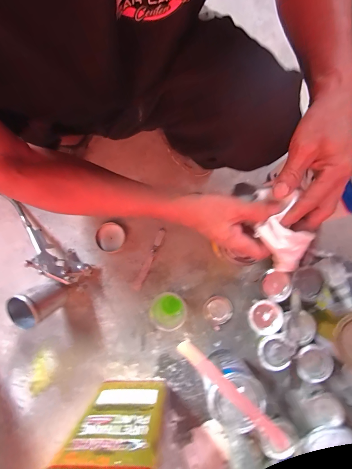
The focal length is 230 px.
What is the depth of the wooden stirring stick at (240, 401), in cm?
44.6
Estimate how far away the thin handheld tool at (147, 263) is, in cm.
60.0
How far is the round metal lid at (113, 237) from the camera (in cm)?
59.9
